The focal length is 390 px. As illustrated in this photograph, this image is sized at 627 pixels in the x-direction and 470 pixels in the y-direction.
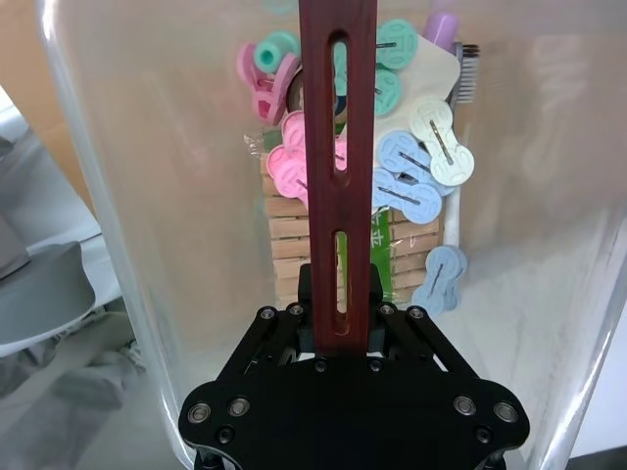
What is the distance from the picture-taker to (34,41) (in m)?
0.355

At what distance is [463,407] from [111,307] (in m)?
1.133

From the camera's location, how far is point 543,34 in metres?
0.342

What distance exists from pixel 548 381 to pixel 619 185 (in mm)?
222

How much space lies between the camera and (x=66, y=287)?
444 mm

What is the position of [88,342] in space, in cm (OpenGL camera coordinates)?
(-60.9, -29.3, -104.3)

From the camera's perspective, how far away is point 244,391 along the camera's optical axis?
116mm

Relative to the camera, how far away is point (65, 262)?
17.69 inches

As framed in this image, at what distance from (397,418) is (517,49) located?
36.3 centimetres

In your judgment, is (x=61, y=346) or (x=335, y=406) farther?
(x=61, y=346)

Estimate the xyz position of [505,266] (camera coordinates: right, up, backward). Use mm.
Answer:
(209, -34, -414)

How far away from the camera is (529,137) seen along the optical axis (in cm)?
37.5

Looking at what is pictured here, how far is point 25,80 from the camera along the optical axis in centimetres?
37.0

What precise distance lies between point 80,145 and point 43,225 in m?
0.418

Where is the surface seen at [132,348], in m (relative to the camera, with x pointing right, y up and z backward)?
(-0.483, -0.306, -1.034)

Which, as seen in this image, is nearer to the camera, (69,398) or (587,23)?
(587,23)

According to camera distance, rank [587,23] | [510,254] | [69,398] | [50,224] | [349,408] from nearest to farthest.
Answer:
1. [349,408]
2. [587,23]
3. [510,254]
4. [50,224]
5. [69,398]

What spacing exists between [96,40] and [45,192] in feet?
1.327

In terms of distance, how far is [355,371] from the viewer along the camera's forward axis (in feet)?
0.398

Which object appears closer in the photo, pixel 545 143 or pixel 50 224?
pixel 545 143

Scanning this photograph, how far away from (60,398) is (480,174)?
0.996m

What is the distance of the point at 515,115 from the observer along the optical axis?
0.368 m

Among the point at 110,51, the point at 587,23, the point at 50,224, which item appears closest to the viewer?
the point at 110,51
